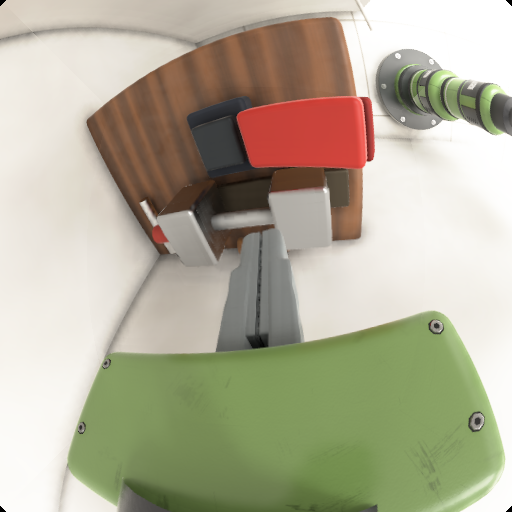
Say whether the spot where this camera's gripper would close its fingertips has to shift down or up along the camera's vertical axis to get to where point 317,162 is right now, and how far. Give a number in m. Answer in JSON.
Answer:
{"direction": "up", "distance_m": 0.078}

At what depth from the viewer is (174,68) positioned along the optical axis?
0.742 feet

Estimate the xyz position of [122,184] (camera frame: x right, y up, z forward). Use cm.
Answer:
(-29.8, 16.0, 40.0)

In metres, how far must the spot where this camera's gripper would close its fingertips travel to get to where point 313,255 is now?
0.276

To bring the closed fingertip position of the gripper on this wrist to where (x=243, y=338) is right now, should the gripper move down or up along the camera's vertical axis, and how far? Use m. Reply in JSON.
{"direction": "down", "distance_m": 0.043}

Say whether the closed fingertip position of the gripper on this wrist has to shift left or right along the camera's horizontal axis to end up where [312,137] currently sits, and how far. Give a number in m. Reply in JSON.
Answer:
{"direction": "right", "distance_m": 0.047}

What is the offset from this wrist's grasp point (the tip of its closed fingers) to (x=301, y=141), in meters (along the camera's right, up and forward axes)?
(0.038, 0.097, 0.044)

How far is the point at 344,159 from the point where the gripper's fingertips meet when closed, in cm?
11.4

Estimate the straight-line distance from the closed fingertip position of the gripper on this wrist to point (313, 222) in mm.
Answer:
152

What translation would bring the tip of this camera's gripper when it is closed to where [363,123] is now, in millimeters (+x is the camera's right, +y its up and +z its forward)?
(89, 101, 5)

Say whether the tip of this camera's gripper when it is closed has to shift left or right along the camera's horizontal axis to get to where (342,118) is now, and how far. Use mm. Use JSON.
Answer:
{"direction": "right", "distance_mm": 69}

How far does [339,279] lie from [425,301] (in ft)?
0.506

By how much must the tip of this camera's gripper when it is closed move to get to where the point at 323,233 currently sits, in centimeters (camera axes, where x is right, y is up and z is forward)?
(8.6, 1.5, 14.1)

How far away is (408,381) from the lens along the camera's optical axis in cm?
2.9

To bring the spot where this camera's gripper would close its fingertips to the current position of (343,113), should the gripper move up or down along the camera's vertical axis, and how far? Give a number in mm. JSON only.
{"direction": "up", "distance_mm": 107}

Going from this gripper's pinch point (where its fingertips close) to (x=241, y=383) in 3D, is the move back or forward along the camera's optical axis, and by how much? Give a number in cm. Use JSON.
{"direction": "back", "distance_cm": 10.4}

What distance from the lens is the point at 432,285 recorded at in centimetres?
27.4

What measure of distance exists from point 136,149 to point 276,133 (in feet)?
0.983

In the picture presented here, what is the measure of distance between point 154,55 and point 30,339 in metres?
0.843

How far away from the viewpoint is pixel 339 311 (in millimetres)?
302
